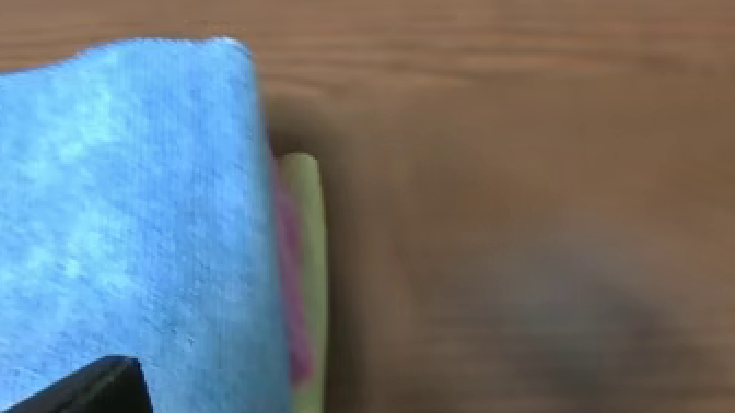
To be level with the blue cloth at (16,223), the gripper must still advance 89mm.
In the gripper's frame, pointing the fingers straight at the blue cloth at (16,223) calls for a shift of 119mm left and 33mm down.
